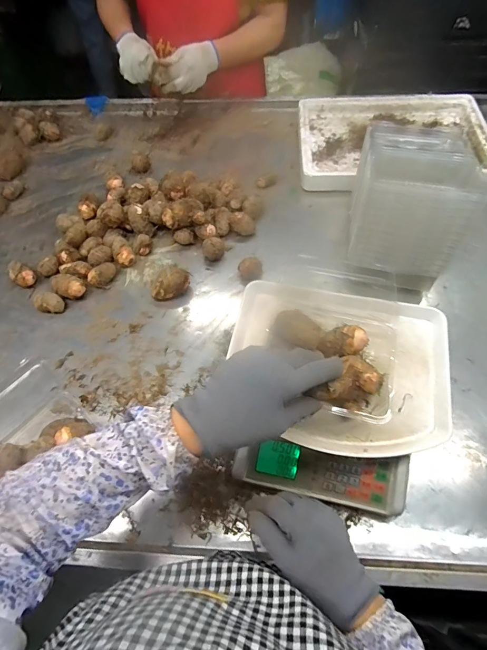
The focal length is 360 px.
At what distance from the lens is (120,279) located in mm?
731

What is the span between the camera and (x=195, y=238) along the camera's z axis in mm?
761

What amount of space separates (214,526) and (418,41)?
4.122 ft

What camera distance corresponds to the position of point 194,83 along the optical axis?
867 mm

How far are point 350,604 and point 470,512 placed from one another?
0.29m

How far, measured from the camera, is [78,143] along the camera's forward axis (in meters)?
1.00

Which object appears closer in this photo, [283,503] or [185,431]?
[185,431]

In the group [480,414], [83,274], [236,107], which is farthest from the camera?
[236,107]

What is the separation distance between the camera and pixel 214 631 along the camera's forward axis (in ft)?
0.78

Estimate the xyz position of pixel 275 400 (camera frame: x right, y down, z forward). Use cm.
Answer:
(2.9, 6.9, 32.8)

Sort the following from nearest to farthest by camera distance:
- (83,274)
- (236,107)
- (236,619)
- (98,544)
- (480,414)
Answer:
(236,619) → (98,544) → (480,414) → (83,274) → (236,107)

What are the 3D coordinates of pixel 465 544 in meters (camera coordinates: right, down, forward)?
(0.306, 0.302, 0.490)

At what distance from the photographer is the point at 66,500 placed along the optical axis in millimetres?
305

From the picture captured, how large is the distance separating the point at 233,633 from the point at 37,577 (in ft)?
0.55

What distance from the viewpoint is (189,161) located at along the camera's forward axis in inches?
35.40

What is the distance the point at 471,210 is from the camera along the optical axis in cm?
53.2

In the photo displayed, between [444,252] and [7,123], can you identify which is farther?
[7,123]

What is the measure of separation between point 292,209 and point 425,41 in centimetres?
63.4

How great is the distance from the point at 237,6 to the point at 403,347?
0.88 meters

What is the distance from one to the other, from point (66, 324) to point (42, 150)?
23.73 inches

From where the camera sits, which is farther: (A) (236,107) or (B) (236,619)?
(A) (236,107)

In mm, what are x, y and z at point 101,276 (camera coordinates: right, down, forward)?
(-287, -97, 717)

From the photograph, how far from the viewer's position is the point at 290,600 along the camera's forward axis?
290 millimetres
